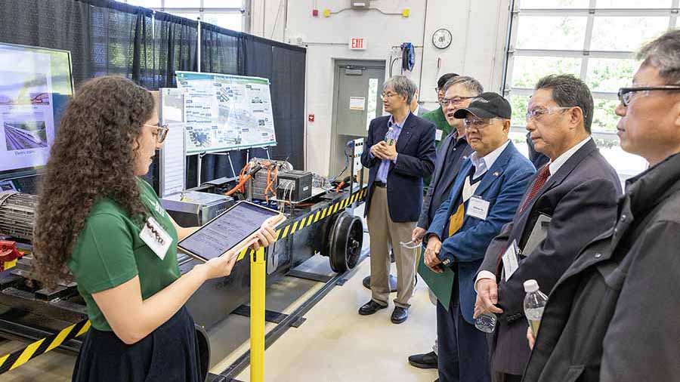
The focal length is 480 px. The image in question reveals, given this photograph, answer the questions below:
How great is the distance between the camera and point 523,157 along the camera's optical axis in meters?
2.02

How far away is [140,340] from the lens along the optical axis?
4.16 feet

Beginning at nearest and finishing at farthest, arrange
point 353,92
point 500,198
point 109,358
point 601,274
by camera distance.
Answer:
point 601,274
point 109,358
point 500,198
point 353,92

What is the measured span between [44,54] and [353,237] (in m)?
2.52

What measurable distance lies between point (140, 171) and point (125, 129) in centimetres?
13

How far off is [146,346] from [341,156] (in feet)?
20.3

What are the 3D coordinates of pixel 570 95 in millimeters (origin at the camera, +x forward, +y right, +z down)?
(1583, 762, -316)

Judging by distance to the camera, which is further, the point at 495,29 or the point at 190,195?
the point at 495,29

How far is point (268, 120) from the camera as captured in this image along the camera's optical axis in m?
5.93

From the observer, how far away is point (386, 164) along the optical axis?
338cm

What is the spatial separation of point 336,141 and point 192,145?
285 centimetres

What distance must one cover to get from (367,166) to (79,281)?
2.52 m

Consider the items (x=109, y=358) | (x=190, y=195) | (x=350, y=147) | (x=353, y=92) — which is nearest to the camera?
(x=109, y=358)

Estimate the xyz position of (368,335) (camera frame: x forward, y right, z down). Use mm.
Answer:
(3188, 189, 965)

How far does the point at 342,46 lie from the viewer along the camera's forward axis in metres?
6.80

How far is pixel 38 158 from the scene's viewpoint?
2467 mm

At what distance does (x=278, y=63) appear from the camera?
6.37m

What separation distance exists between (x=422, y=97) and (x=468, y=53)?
797 millimetres

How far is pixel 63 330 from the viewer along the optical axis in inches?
64.0

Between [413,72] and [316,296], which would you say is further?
[413,72]

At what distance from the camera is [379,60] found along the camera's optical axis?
6637 millimetres

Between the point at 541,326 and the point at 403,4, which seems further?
the point at 403,4

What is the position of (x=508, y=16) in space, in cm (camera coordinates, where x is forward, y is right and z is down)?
(593, 209, -217)
